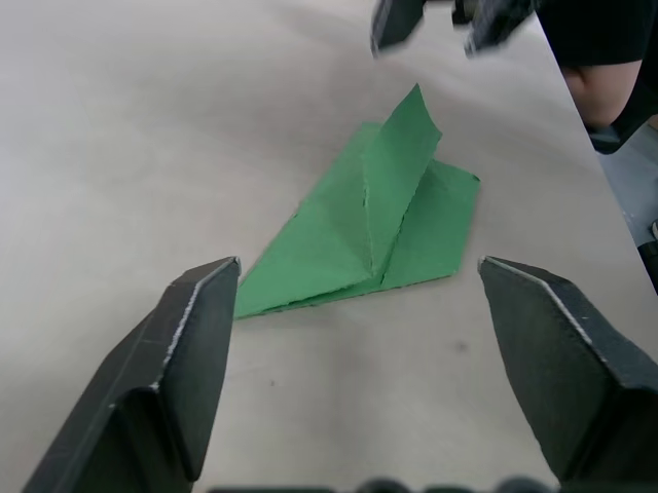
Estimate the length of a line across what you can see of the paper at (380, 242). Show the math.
Actual size ≈ 6.3 cm
Endpoints: (312, 190), (428, 279)
Size in the image = √((428 - 312)² + (279 - 190)²) = 146 px
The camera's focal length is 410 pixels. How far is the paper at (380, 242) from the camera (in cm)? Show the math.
Depth = focal length · actual size / size in the image = 410 · 6.3 / 146 = 17.7 cm
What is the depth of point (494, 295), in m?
0.097
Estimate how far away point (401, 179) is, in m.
0.183
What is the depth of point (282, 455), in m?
0.112
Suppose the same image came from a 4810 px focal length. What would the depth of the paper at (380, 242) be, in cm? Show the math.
Depth = focal length · actual size / size in the image = 4810 · 6.3 / 146 = 207.6 cm
